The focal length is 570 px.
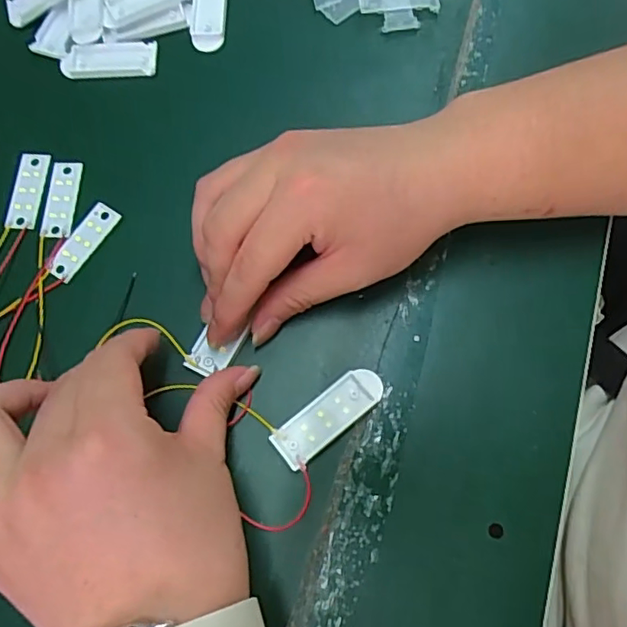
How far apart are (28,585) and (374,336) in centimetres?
17.6

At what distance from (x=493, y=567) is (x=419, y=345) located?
104 millimetres

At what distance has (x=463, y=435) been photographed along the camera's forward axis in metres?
0.268

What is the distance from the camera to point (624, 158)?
0.251 metres

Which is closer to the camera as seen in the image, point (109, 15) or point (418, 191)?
point (418, 191)

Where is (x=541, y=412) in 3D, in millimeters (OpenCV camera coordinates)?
(108, 47, 269)

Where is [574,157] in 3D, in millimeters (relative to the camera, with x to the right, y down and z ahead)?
(115, -68, 251)

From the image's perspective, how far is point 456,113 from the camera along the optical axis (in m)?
0.271

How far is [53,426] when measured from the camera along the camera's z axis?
0.206 meters

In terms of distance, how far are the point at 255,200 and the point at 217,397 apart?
0.088 meters

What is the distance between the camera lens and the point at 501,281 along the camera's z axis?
294 mm

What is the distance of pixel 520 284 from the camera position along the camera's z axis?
0.959 ft

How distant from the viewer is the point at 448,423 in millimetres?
271

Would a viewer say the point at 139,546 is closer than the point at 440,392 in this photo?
Yes

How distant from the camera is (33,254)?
1.004 ft

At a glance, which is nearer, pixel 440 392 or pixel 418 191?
pixel 418 191

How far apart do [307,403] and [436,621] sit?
0.109 m

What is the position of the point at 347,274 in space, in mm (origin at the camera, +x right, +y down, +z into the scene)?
(16, -18, 265)

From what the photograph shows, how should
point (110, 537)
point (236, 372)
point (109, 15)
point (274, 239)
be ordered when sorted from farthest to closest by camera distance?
1. point (109, 15)
2. point (236, 372)
3. point (274, 239)
4. point (110, 537)

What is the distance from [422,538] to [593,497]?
0.083 meters

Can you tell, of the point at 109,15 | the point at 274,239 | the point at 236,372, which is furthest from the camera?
the point at 109,15

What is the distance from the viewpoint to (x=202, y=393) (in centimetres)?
25.5

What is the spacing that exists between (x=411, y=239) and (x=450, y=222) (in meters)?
0.021
